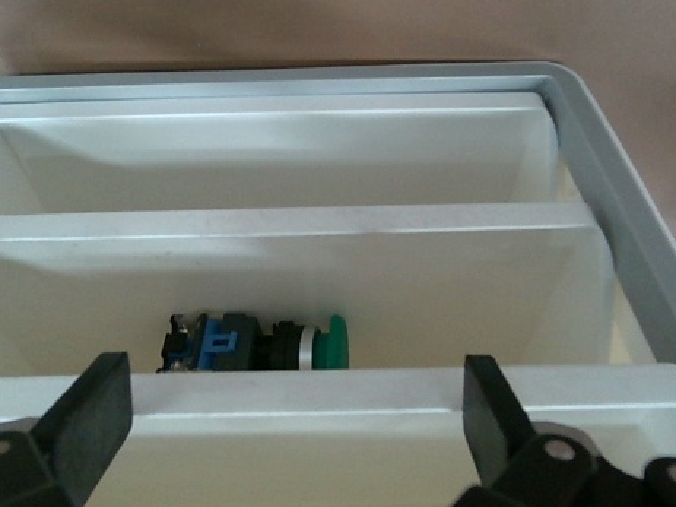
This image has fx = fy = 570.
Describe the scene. A white container with a grey rim is split into long compartments by pale dividers. A push button with a green cap, a black body and blue parts lies on its side in one of them. Two black gripper fingers reach in from the bottom of the view.
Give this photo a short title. Push button in a divided bin
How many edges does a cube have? Twelve edges
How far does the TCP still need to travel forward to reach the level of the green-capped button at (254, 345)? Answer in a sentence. Depth-wise, along the approach, the green-capped button at (254, 345) lies in front of the fingers by 7.6 cm.
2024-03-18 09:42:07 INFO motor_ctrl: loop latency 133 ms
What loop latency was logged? The logged loop latency was 133 ms.
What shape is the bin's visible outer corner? The outer corner of the bin is rounded.
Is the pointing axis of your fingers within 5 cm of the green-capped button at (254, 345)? Yes
